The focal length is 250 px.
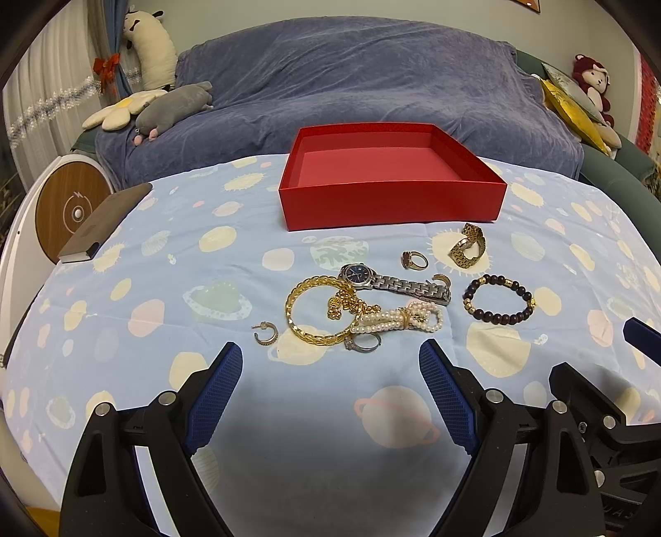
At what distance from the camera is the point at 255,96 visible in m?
0.962

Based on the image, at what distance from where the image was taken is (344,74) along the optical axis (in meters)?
0.893

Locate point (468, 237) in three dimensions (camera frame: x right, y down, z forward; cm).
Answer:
(14.3, -4.3, 24.1)

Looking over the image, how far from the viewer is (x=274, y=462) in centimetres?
11.8

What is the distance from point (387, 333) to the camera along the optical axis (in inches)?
6.86

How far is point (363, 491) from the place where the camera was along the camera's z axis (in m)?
0.104

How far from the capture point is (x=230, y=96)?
39.66 inches

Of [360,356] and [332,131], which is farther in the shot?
[332,131]

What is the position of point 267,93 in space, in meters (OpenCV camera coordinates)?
(-0.303, -0.868, 0.955)

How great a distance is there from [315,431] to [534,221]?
34.8 cm

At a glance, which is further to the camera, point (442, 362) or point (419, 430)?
point (419, 430)

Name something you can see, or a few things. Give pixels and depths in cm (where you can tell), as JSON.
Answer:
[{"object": "gold ring", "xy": [413, 260]}, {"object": "gold bangle", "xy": [318, 312]}, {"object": "pearl strand", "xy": [399, 320]}, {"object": "silver ring", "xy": [364, 342]}, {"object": "blue cover", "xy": [372, 83], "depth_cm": 89.3}, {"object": "light blue cloth", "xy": [165, 289], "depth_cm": 21.6}]

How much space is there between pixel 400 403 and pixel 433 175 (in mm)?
315

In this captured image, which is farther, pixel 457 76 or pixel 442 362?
pixel 457 76

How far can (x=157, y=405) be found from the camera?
62 mm

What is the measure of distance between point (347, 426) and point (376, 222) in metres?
0.192

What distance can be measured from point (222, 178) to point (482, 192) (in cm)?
38.0

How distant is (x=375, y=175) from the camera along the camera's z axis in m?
0.337
